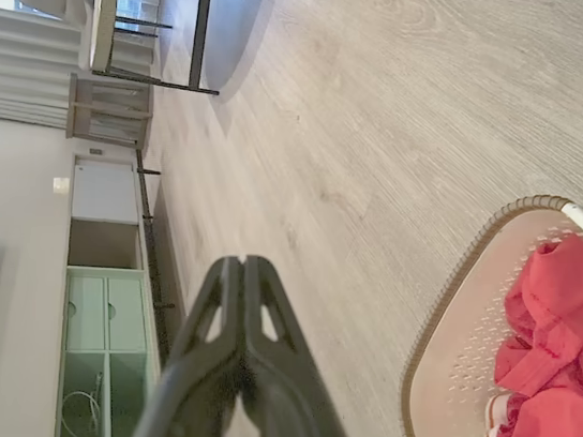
Between point (x=244, y=166) and the low cabinet at (x=101, y=337), the one that comes first in depth is point (x=244, y=166).
The low cabinet at (x=101, y=337) and point (x=129, y=262) sit about 0.67 m from each other.
In the real scene, point (x=111, y=226) and point (x=513, y=342) are separated by 2.19 m, point to point.
Of point (x=380, y=350) and point (x=513, y=342), the one nearer the lens is point (x=513, y=342).
Seen from the camera, point (x=111, y=226) lies at a depth of 2.45 m.
